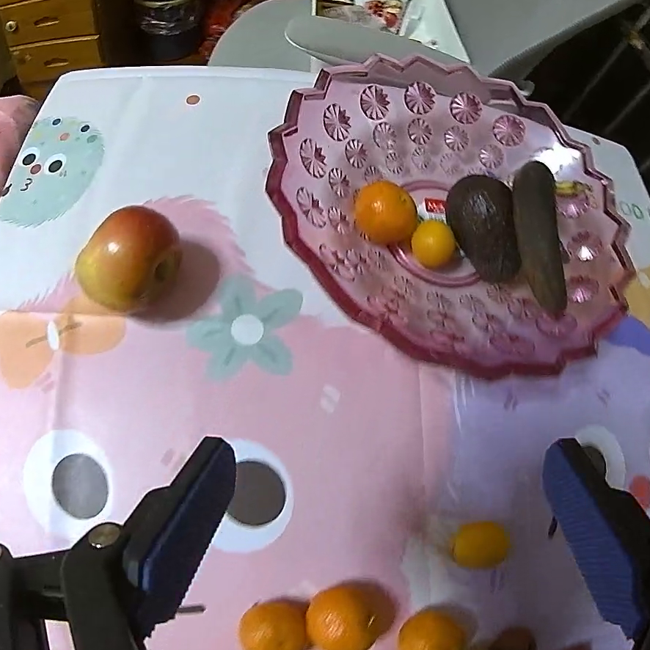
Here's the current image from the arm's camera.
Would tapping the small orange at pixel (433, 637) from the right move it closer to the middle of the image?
yes
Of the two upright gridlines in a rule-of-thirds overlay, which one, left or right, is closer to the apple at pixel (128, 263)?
left
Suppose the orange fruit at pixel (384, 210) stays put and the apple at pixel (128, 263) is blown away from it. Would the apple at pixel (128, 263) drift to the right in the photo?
no
